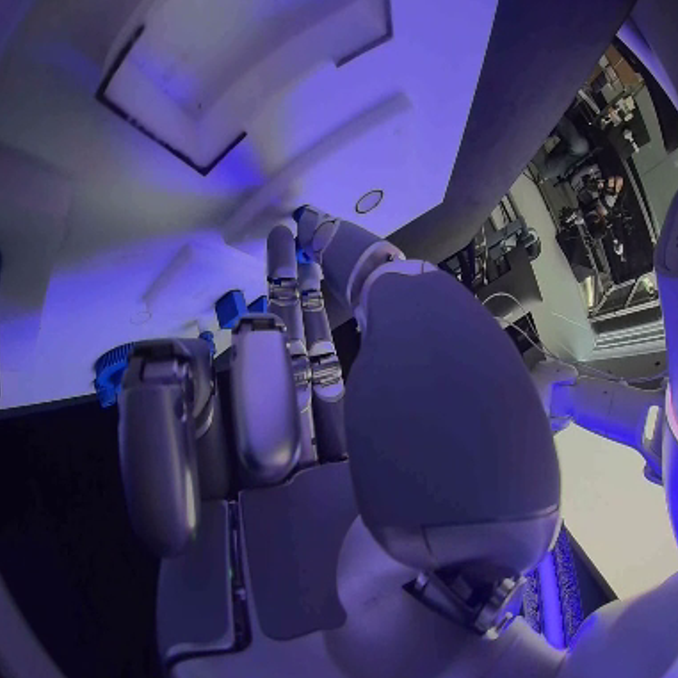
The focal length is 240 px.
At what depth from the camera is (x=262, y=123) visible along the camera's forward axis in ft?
0.241

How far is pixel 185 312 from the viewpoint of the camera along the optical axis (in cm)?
16.2

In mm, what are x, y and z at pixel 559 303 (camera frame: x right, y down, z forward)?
(2829, -325, 2241)

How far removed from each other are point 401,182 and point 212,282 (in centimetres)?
14.4

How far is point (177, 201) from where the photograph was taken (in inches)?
3.31

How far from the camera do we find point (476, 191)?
0.256 metres

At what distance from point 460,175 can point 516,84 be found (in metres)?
0.100

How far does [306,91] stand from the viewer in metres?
0.069

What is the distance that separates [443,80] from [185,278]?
17.0 cm

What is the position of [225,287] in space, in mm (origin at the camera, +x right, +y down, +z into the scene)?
(-81, -28, 158)

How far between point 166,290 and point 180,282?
1.1 cm

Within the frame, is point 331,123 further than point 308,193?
No

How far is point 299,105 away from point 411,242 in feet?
0.926

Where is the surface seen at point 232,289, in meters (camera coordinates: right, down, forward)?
(-0.078, -0.028, 0.165)

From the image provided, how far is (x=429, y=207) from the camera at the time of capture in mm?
234

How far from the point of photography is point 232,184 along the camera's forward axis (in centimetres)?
9.3

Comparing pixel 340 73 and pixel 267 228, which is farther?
pixel 267 228

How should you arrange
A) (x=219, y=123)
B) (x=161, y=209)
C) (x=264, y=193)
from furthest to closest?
(x=264, y=193) → (x=161, y=209) → (x=219, y=123)

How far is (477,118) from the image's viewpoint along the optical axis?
0.122 metres

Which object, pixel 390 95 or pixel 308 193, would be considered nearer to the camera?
pixel 390 95

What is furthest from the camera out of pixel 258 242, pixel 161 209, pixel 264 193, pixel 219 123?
pixel 258 242

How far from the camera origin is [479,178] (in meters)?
0.226

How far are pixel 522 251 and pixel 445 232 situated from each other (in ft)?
4.558
